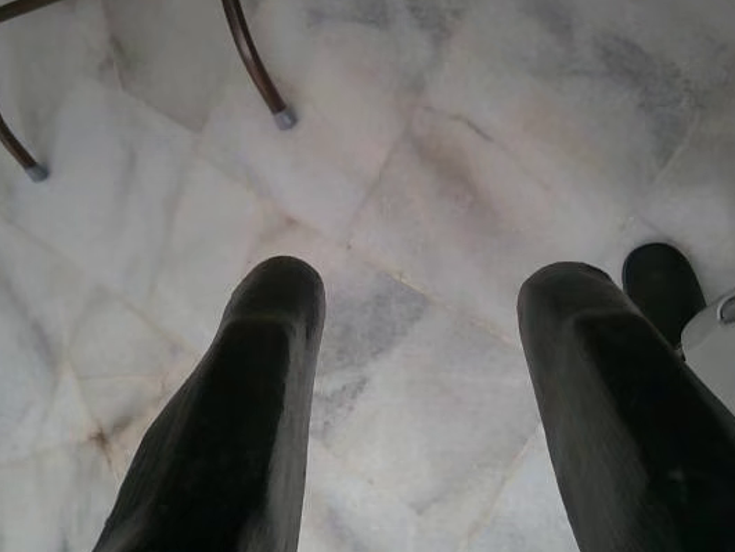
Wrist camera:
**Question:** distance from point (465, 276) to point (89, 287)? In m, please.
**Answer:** Estimated: 0.577 m.

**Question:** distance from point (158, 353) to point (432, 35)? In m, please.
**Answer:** Estimated: 0.567 m.

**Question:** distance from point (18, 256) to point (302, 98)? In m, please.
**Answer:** Estimated: 0.560 m.

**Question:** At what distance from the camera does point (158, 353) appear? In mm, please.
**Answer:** Looks like 825 mm.

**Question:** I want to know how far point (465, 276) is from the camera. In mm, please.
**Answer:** 652 mm.

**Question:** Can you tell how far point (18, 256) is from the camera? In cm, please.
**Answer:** That's 93.2 cm.

